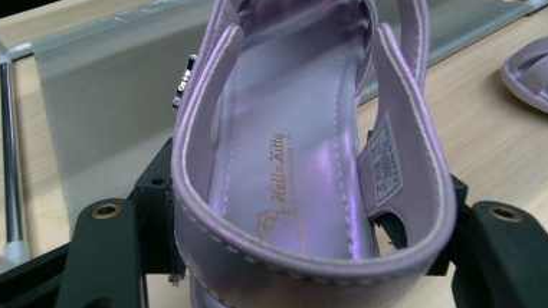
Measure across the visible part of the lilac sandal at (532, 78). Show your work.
Real size ~ 4.4 cm
Opposite edges: (532, 42), (532, 105)
Apparent size = 105 - 42 = 63 px
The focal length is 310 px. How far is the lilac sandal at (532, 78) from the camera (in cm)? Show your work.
Depth = focal length * real size / apparent size = 310 * 4.4 / 63 = 21.7 cm
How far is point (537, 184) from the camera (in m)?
0.183
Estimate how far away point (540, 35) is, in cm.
27.6
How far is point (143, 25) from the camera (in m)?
0.341
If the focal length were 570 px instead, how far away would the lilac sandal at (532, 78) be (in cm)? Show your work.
Depth = focal length * real size / apparent size = 570 * 4.4 / 63 = 39.8 cm
